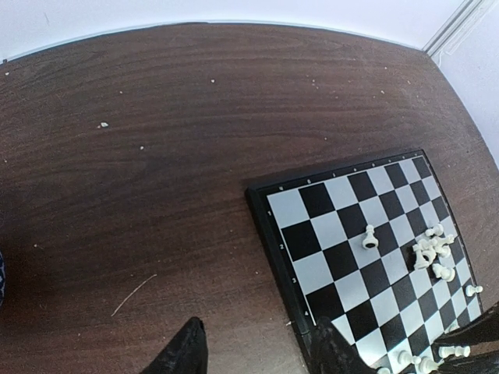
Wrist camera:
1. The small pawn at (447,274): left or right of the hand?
I'm going with right.
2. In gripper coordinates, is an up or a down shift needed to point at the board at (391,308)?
To aim directly at the board at (391,308), the end effector must shift, in its own frame, down.
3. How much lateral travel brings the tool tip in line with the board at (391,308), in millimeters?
I'd say 135 mm right.
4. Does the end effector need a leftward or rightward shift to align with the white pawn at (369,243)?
From what I can see, right.
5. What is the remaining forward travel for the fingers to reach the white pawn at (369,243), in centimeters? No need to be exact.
14 cm.
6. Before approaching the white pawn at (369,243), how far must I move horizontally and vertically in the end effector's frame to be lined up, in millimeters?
Move the gripper 109 mm right and 57 mm down.
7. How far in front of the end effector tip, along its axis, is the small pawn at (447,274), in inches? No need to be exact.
About 5 in along the axis.
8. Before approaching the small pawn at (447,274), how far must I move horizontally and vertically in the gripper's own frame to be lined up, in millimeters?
In the tool frame, pointing the fingers straight at the small pawn at (447,274) calls for a shift of 227 mm right and 103 mm down.
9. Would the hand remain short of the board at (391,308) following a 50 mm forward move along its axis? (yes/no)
Yes.
